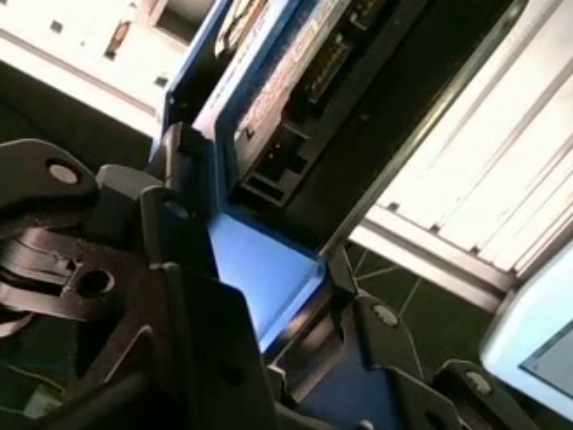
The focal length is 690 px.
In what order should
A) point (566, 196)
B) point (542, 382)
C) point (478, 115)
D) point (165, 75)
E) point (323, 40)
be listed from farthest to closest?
1. point (542, 382)
2. point (566, 196)
3. point (478, 115)
4. point (165, 75)
5. point (323, 40)

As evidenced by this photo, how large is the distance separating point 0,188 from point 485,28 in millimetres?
83

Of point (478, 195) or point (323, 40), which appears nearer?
point (323, 40)

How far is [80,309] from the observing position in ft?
0.356

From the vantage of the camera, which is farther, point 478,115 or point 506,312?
point 506,312

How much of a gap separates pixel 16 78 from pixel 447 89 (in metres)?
1.307

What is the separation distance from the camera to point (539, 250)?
22.36 inches

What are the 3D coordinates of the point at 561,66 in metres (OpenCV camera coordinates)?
(0.184, -0.100, 0.498)

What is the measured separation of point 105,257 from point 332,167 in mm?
48

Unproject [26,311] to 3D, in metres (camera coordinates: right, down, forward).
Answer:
(-0.041, 0.015, 0.105)

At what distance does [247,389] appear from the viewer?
8.3 centimetres

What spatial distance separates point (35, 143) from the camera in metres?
0.110

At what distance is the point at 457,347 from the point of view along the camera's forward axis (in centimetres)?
170.6

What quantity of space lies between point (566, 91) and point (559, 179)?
0.068 m

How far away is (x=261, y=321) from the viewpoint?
0.462 feet

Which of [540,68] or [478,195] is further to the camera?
[478,195]

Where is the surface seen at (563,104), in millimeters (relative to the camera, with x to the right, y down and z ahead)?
(190, -76, 512)

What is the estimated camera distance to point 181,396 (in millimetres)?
77

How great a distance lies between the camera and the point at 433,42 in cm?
12.3

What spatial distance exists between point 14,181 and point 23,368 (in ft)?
5.320

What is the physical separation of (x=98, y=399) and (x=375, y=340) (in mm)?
57

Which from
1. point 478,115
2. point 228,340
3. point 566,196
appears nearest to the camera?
point 228,340

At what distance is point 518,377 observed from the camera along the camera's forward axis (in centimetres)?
58.1
